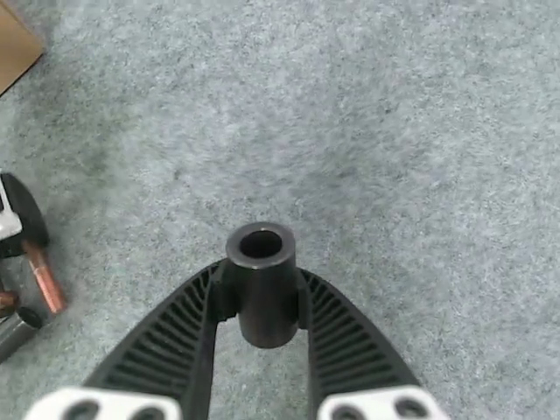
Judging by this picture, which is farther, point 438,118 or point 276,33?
point 276,33

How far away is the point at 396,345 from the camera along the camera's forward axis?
0.745ft

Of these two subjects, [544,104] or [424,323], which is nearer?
[424,323]

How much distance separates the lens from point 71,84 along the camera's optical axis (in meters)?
0.29

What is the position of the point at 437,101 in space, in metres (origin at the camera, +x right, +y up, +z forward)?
(0.102, 0.074, 0.270)

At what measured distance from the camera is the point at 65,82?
0.29 m

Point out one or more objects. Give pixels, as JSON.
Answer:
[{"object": "sleeve", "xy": [262, 313]}]

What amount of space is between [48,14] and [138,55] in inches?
3.62

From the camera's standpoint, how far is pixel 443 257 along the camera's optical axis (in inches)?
9.44

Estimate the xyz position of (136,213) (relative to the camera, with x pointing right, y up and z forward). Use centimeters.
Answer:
(-9.9, -0.2, 25.9)

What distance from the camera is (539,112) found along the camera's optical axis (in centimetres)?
26.4

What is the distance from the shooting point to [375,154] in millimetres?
262

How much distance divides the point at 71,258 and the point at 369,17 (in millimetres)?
267

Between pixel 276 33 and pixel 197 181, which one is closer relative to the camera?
pixel 197 181

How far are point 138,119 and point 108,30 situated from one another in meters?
0.09

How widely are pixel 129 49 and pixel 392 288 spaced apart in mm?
255

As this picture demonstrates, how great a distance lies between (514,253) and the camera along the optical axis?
23.7 centimetres

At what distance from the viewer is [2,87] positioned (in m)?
0.29
